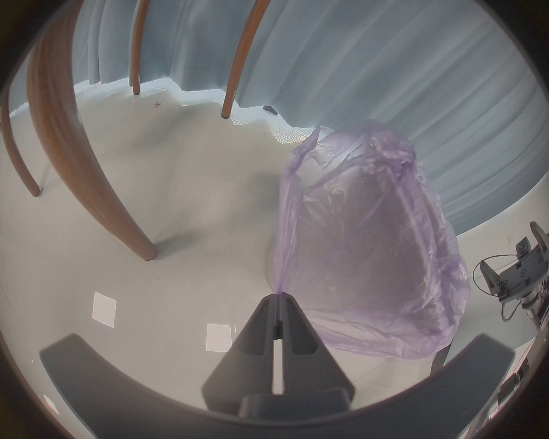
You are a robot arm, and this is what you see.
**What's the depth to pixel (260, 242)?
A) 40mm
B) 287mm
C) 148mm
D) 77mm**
B

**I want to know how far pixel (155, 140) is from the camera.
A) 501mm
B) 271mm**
B

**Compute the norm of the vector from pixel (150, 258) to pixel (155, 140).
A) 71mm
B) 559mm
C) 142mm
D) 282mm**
D

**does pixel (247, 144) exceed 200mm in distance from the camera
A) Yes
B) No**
A

